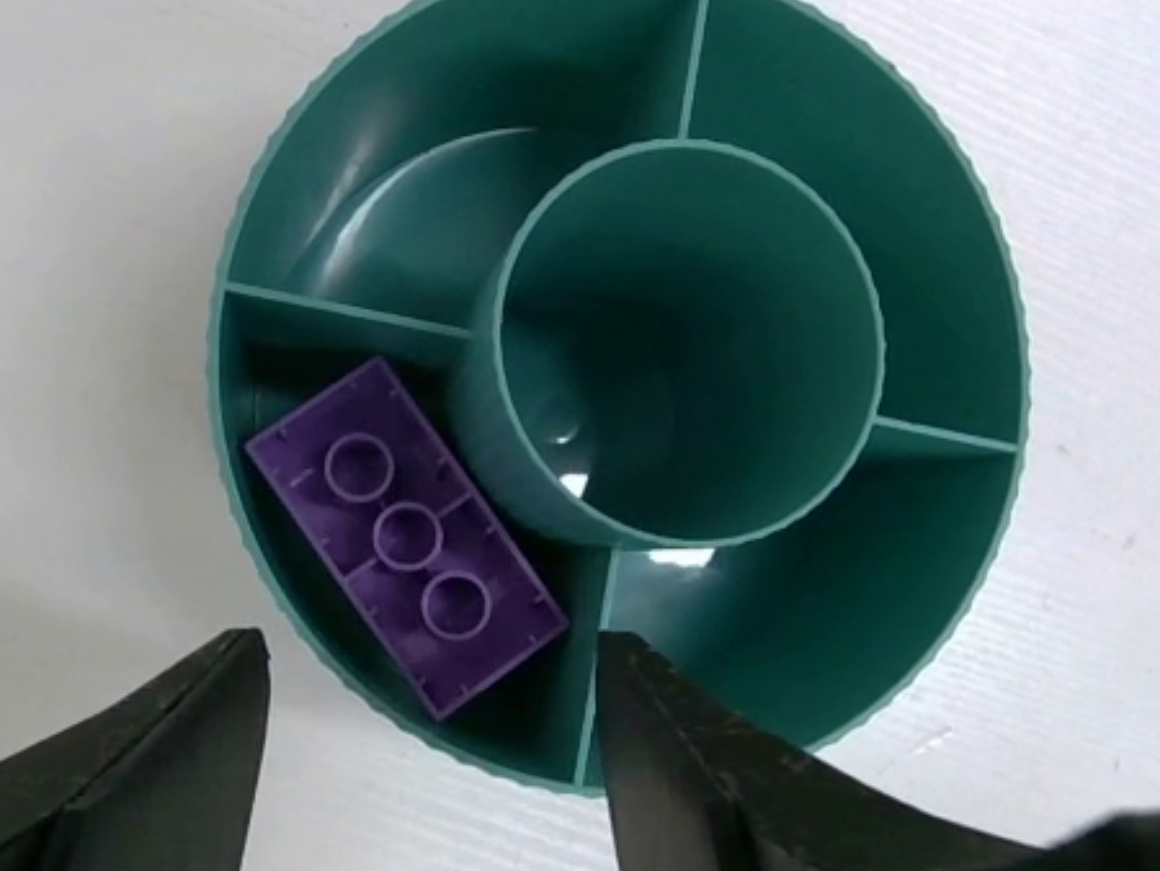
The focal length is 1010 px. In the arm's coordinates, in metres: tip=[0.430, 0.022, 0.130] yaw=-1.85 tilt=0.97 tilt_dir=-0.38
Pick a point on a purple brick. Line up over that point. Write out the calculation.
Purple brick: pixel (408, 534)
Spot straight below the gripper: (401, 644)
Error right in the picture ≈ 0.002 m
Error up in the picture ≈ 0.021 m
Picture right, in the arm's axes = (cos(yaw), sin(yaw)) = (cos(-1.85), sin(-1.85)) = (-0.276, -0.961)
Picture up, in the arm's axes = (-sin(yaw), cos(yaw)) = (0.961, -0.276)
Move = error right × picture right + error up × picture up = 0.002 × (-0.276, -0.961) + 0.021 × (0.961, -0.276) = (0.020, -0.008) m
Target = tip + move = (0.430, 0.022) + (0.020, -0.008) = (0.450, 0.014) m
Distance to move = √(0.020² + (-0.008)²) = 0.022 m
Lined up already (within 0.02 m)? 0.022 ≥ 0.02, so no
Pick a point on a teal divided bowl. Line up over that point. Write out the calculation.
Teal divided bowl: pixel (653, 233)
Spot straight below the gripper: (401, 644)
Error right in the picture ≈ 0.044 m
Error up in the picture ≈ 0.074 m
Picture right, in the arm's axes = (cos(yaw), sin(yaw)) = (cos(-1.85), sin(-1.85)) = (-0.276, -0.961)
Picture up, in the arm's axes = (-sin(yaw), cos(yaw)) = (0.961, -0.276)
Move = error right × picture right + error up × picture up = 0.044 × (-0.276, -0.961) + 0.074 × (0.961, -0.276) = (0.059, -0.063) m
Target = tip + move = (0.430, 0.022) + (0.059, -0.063) = (0.489, -0.041) m
Distance to move = √(0.059² + (-0.063)²) = 0.086 m
Lined up already (within 0.02 m)? 0.086 ≥ 0.02, so no
